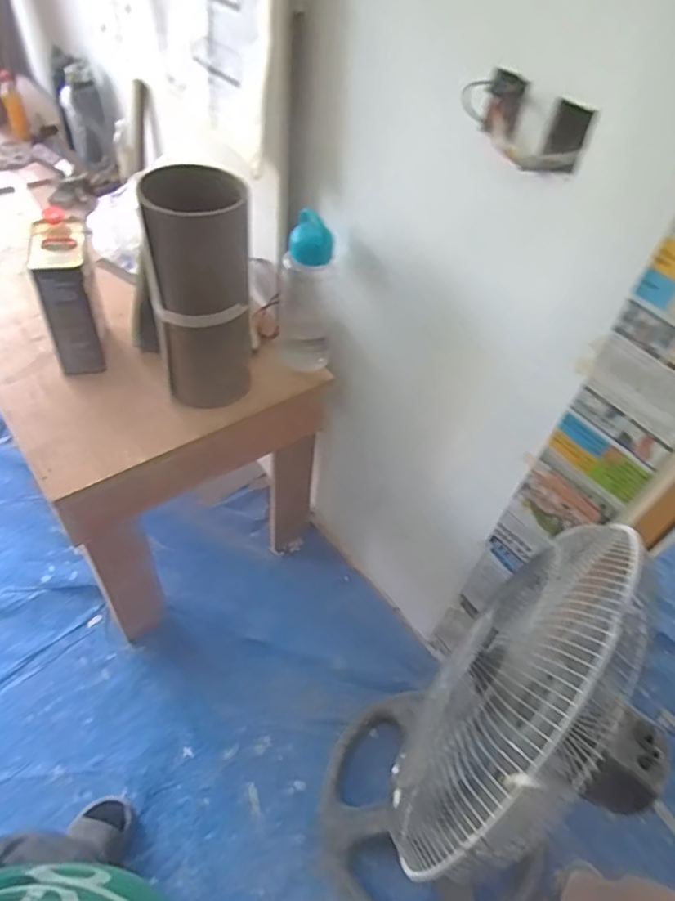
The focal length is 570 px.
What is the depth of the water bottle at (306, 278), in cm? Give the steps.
Edge pixels: (309, 207), (300, 370)
Physical size: about 33.6 cm
Apparent size = sqrt((309 - 300)^2 + (370 - 207)^2) = 163 px
Depth = focal length * physical size / apparent size = 570 * 33.6 / 163 = 117.5 cm
